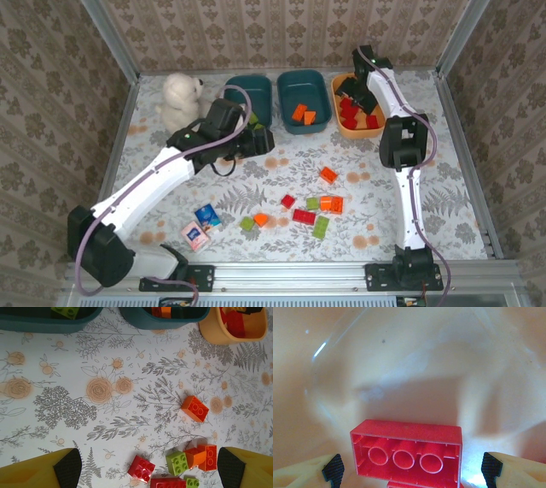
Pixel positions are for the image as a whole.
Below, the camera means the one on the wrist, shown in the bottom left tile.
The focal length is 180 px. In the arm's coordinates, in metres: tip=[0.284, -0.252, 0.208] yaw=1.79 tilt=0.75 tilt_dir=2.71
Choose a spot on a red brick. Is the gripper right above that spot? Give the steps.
Red brick: at (141, 468)
Where the gripper would land: (85, 429)
Offset right in the picture ~ 0.082 m
Offset up in the picture ~ -0.064 m
Picture right, in the arm's axes = (cos(yaw), sin(yaw)) = (cos(1.79), sin(1.79)) = (-0.217, 0.976)
Picture up, in the arm's axes = (-sin(yaw), cos(yaw)) = (-0.976, -0.217)
Move = offset right * picture right + offset up * picture up = 0.082 * (-0.217, 0.976) + (-0.064) * (-0.976, -0.217) = (0.045, 0.094) m
Goal = tip + move = (0.284, -0.252) + (0.045, 0.094) = (0.329, -0.158) m
Distance to move = sqrt(0.045**2 + 0.094**2) = 0.104 m
Lined up (within 0.02 m)? 0.104 >= 0.02, so no
